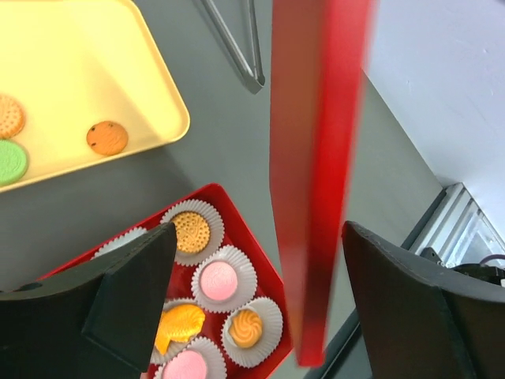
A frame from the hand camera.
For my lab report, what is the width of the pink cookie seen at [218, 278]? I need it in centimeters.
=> 4.5 cm
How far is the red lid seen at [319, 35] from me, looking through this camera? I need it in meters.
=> 0.088 m
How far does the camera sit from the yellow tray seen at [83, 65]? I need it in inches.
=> 14.5 in
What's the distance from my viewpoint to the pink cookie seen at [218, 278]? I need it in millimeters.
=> 359 mm
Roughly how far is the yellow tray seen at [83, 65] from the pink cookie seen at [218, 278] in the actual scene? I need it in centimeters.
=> 30.2 cm
